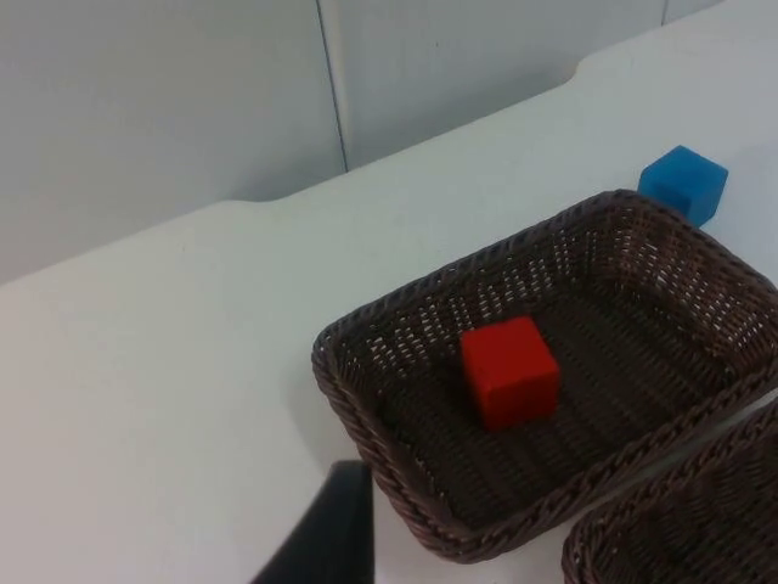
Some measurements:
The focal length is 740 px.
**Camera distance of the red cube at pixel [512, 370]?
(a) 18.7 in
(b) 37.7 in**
a

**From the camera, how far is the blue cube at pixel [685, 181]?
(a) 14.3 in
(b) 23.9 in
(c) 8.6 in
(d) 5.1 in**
b

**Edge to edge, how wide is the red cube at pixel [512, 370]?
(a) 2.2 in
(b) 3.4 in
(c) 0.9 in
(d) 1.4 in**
a

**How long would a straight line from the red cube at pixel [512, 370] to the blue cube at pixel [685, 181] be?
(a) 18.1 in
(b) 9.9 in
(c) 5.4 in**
b

